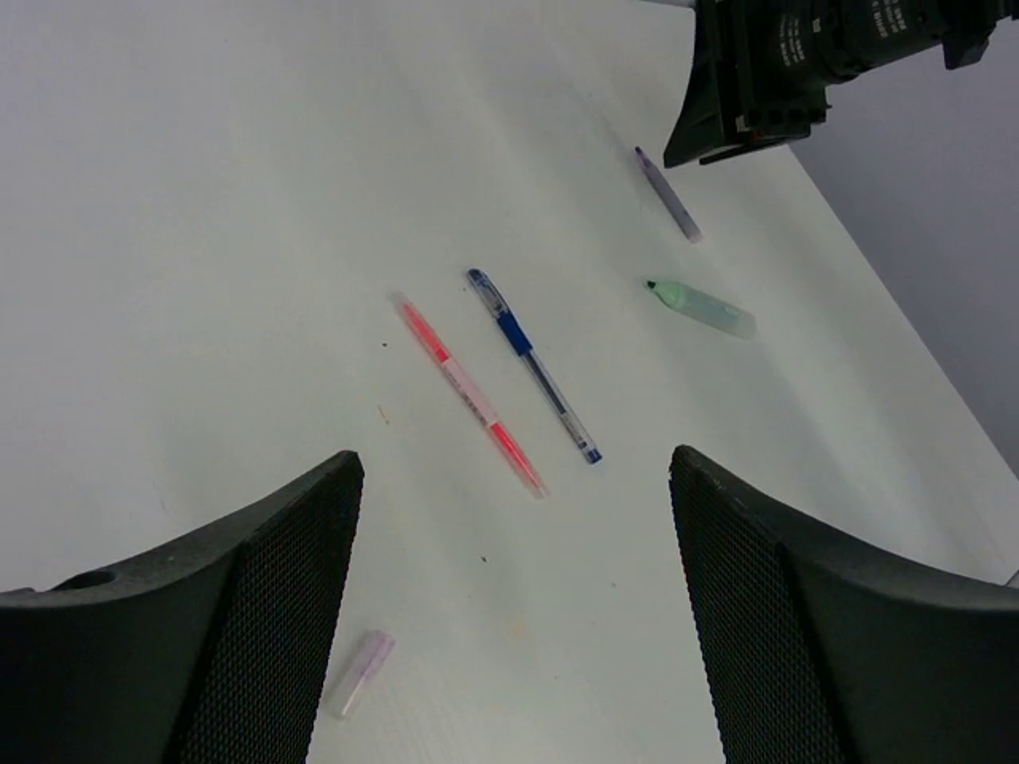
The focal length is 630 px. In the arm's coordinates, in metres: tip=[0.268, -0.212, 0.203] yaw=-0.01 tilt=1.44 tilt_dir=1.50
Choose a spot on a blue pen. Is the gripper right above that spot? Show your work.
Blue pen: at (483, 285)
Going straight down, the gripper lands at: (349, 612)
Offset right in the picture: about 0.058 m
Offset up in the picture: about 0.213 m
Picture right, in the arm's axes = (cos(yaw), sin(yaw)) = (cos(-0.01), sin(-0.01)) = (1.000, -0.010)
Picture up, in the arm's axes = (-sin(yaw), cos(yaw)) = (0.010, 1.000)
Move = offset right * picture right + offset up * picture up = 0.058 * (1.000, -0.010) + 0.213 * (0.010, 1.000) = (0.060, 0.212) m
New position = tip + move = (0.268, -0.212) + (0.060, 0.212) = (0.328, 0.000) m
Distance to move = sqrt(0.060^2 + 0.212^2) = 0.220 m
Lined up (within 0.02 m)? 0.220 >= 0.02, so no
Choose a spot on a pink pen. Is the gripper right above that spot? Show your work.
Pink pen: at (425, 335)
Going straight down, the gripper lands at: (349, 612)
Offset right in the picture: about 0.022 m
Offset up in the picture: about 0.162 m
Picture right, in the arm's axes = (cos(yaw), sin(yaw)) = (cos(-0.01), sin(-0.01)) = (1.000, -0.010)
Picture up, in the arm's axes = (-sin(yaw), cos(yaw)) = (0.010, 1.000)
Move = offset right * picture right + offset up * picture up = 0.022 * (1.000, -0.010) + 0.162 * (0.010, 1.000) = (0.024, 0.162) m
New position = tip + move = (0.268, -0.212) + (0.024, 0.162) = (0.292, -0.050) m
Distance to move = sqrt(0.024^2 + 0.162^2) = 0.164 m
Lined up (within 0.02 m)? 0.164 >= 0.02, so no
